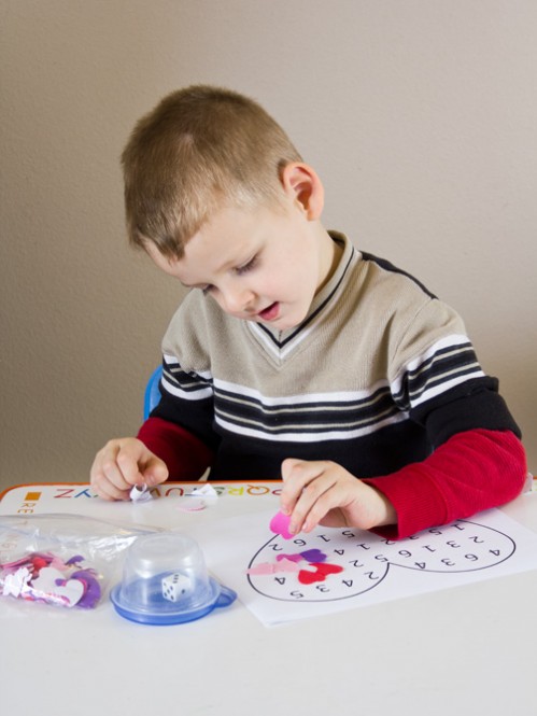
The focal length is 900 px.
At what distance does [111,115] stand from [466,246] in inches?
27.7

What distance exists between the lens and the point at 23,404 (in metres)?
1.75

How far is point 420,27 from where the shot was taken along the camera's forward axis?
162 cm

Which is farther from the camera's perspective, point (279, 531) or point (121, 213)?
point (121, 213)

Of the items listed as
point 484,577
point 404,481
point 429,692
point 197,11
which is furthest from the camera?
point 197,11

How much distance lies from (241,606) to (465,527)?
0.23 meters

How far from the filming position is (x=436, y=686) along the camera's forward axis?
49cm

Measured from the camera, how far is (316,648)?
1.77ft

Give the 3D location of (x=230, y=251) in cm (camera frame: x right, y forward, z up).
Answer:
(-3, 79, 9)

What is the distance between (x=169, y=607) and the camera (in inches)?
23.3

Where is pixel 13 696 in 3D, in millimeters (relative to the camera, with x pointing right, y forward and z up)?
(-142, 502, -188)

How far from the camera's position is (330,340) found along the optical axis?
96cm

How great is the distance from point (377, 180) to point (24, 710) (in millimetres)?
1344

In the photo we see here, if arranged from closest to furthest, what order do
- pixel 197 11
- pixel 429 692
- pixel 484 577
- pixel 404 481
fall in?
1. pixel 429 692
2. pixel 484 577
3. pixel 404 481
4. pixel 197 11

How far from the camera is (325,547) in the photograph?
707mm

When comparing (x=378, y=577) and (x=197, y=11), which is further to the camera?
(x=197, y=11)

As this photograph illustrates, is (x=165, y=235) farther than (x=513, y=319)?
No

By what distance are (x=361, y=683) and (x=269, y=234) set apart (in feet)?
1.42

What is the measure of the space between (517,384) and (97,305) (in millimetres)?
829

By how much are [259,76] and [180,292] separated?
42 cm

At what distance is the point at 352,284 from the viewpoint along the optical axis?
96 cm

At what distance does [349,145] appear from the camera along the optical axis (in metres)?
1.66

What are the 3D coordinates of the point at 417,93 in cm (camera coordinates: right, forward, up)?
(27, 165, 48)
